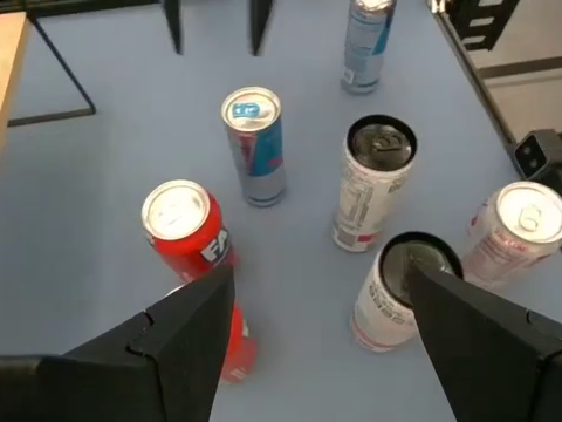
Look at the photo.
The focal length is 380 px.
**Question:** Now find how far pixel x=130, y=27 is from pixel x=437, y=182. I need it in meters. Round it.
**Answer:** 0.53 m

**Question:** What's the distance to pixel x=437, y=182 from the camera position in meters? Round it.
**Answer:** It's 0.45 m away.

**Question:** Would pixel x=130, y=27 be more than 0.3 m from the camera in this shot? Write 1 for yes and 0 for no.
**Answer:** 1

